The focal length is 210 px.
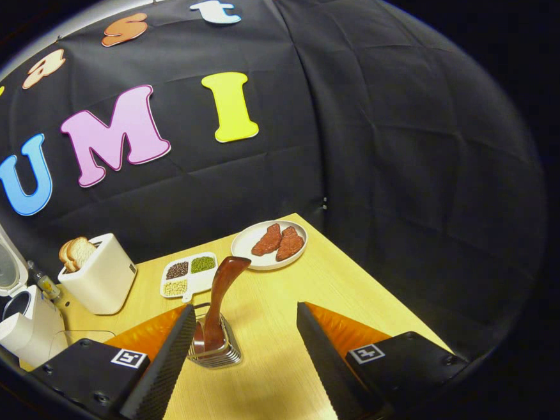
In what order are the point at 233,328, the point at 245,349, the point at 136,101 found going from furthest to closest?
the point at 136,101
the point at 233,328
the point at 245,349

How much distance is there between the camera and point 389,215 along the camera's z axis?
0.71 meters

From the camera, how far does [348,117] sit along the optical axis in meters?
0.68

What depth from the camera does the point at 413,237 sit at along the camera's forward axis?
25.35 inches

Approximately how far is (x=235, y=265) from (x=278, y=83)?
75.7cm

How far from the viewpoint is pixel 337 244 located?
3.217 ft

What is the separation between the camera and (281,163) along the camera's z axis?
29.92 inches

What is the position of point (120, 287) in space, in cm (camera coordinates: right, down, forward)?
(-40.3, 23.3, 37.4)

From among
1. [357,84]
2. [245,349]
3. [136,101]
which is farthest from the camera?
[357,84]

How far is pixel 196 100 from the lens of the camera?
21.52 inches

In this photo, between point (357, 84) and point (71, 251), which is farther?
point (357, 84)

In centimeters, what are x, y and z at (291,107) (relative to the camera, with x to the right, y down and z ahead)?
(6.0, -44.4, 70.1)

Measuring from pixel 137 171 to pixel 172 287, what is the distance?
0.44 metres

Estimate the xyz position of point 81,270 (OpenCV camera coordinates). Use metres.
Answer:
(-0.426, 0.152, 0.269)

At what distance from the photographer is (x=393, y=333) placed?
0.784 ft

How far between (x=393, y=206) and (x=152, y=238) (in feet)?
2.93

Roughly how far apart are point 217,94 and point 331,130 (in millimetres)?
451

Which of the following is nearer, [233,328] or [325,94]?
[233,328]

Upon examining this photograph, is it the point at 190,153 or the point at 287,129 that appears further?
the point at 287,129

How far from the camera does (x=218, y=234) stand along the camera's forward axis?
74.2cm

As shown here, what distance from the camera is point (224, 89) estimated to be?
0.57 m

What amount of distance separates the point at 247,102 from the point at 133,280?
762 mm

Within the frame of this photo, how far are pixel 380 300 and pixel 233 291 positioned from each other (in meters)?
0.30
